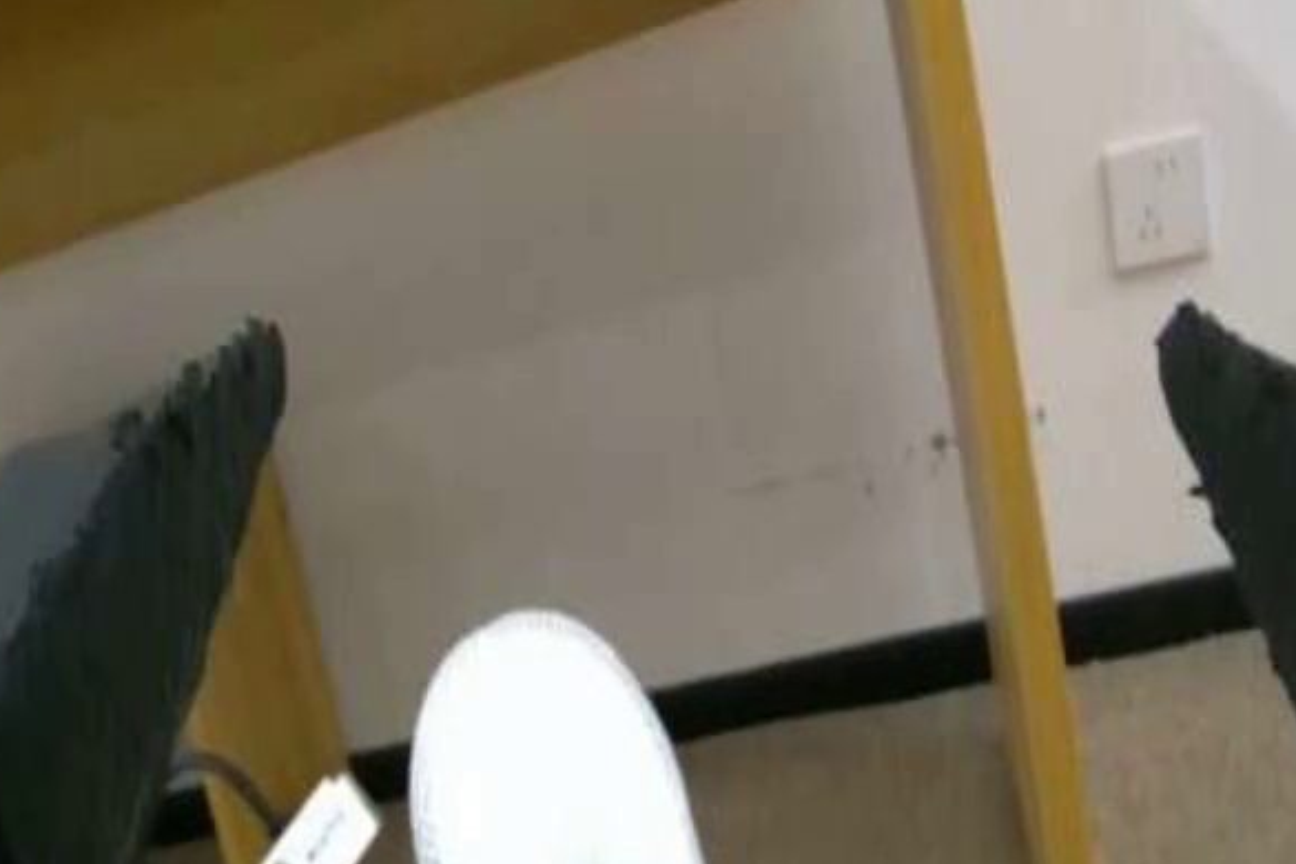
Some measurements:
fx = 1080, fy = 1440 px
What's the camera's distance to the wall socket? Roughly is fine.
Relative to the camera, the wall socket sits at a depth of 1.02 m.
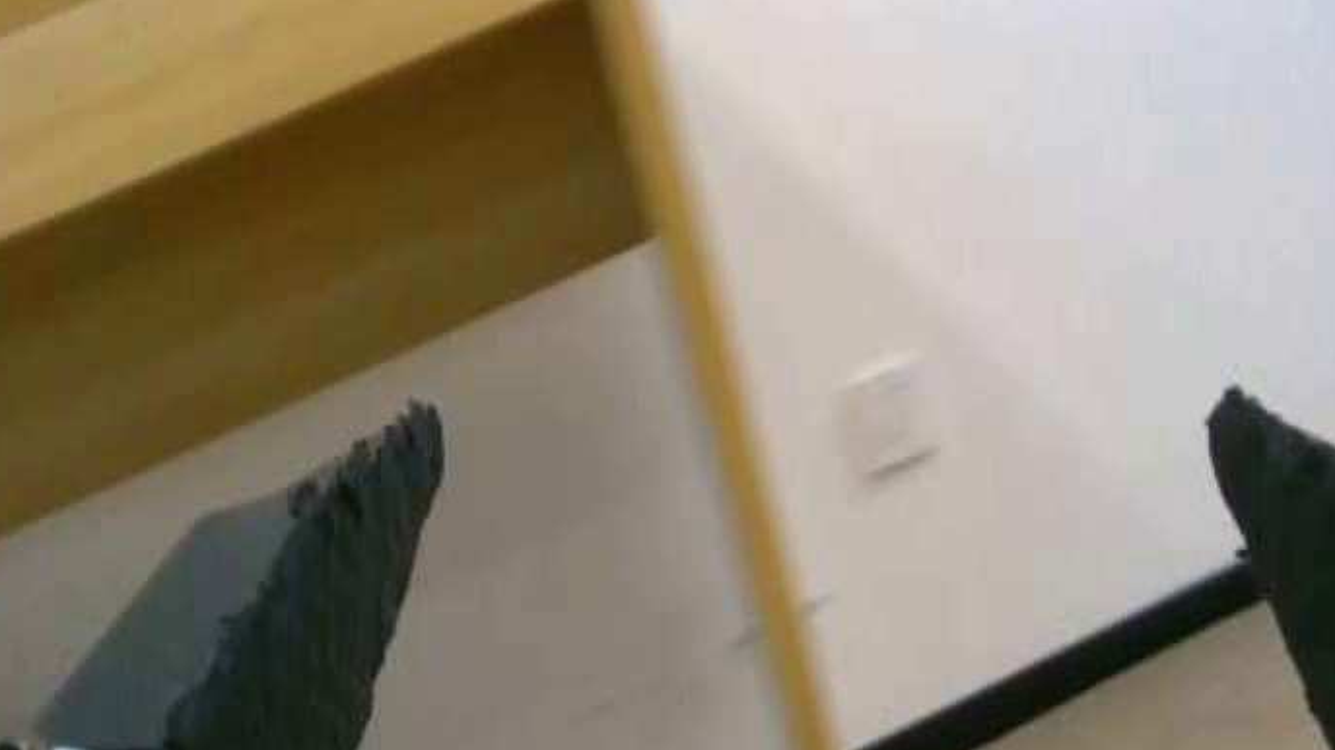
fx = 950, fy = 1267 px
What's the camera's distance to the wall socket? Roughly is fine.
Relative to the camera, the wall socket sits at a depth of 1.13 m.
